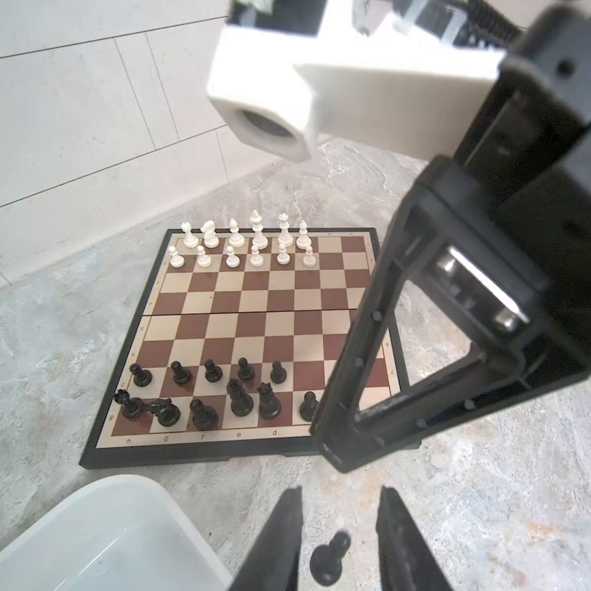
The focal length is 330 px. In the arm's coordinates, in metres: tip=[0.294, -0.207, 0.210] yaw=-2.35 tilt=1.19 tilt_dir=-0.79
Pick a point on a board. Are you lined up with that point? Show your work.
Board: pixel (271, 312)
Spot straight below the gripper: (330, 580)
Gap right in the image ≈ -0.069 m
Gap up in the image ≈ 0.226 m
Image right, in the arm's axes = (cos(yaw), sin(yaw)) = (cos(-2.35), sin(-2.35)) = (-0.703, -0.711)
Image up, in the arm's axes = (-sin(yaw), cos(yaw)) = (0.711, -0.703)
Move = gap right * image right + gap up * image up = -0.069 * (-0.703, -0.711) + 0.226 * (0.711, -0.703) = (0.209, -0.110) m
Target = tip + move = (0.294, -0.207) + (0.209, -0.110) = (0.503, -0.317) m
Distance to move = sqrt(0.209^2 + (-0.110)^2) = 0.236 m
Lined up (within 0.02 m)? 0.236 >= 0.02, so no
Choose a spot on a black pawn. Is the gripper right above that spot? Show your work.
Black pawn: pixel (143, 376)
Spot straight below the gripper: (330, 580)
Gap right in the image ≈ -0.179 m
Gap up in the image ≈ 0.146 m
Image right, in the arm's axes = (cos(yaw), sin(yaw)) = (cos(-2.35), sin(-2.35)) = (-0.703, -0.711)
Image up, in the arm's axes = (-sin(yaw), cos(yaw)) = (0.711, -0.703)
Move = gap right * image right + gap up * image up = -0.179 * (-0.703, -0.711) + 0.146 * (0.711, -0.703) = (0.230, 0.025) m
Target = tip + move = (0.294, -0.207) + (0.230, 0.025) = (0.524, -0.182) m
Distance to move = sqrt(0.230^2 + 0.025^2) = 0.231 m
Lined up (within 0.02 m)? 0.231 >= 0.02, so no
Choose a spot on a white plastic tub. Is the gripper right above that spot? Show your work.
White plastic tub: pixel (116, 538)
Spot straight below the gripper: (330, 580)
Gap right in the image ≈ -0.167 m
Gap up in the image ≈ 0.026 m
Image right, in the arm's axes = (cos(yaw), sin(yaw)) = (cos(-2.35), sin(-2.35)) = (-0.703, -0.711)
Image up, in the arm's axes = (-sin(yaw), cos(yaw)) = (0.711, -0.703)
Move = gap right * image right + gap up * image up = -0.167 * (-0.703, -0.711) + 0.026 * (0.711, -0.703) = (0.136, 0.100) m
Target = tip + move = (0.294, -0.207) + (0.136, 0.100) = (0.430, -0.107) m
Distance to move = sqrt(0.136^2 + 0.100^2) = 0.169 m
Lined up (within 0.02 m)? 0.169 >= 0.02, so no
